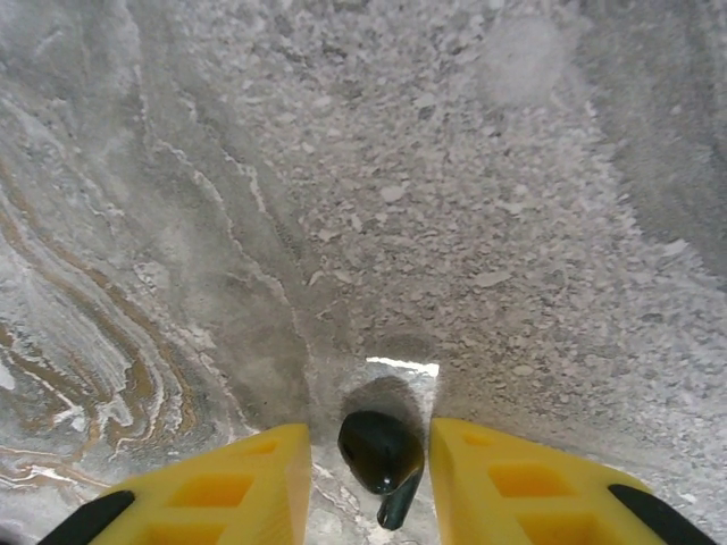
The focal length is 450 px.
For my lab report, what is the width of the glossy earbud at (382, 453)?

0.014 meters.

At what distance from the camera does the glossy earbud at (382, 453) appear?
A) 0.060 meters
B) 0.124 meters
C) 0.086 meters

C

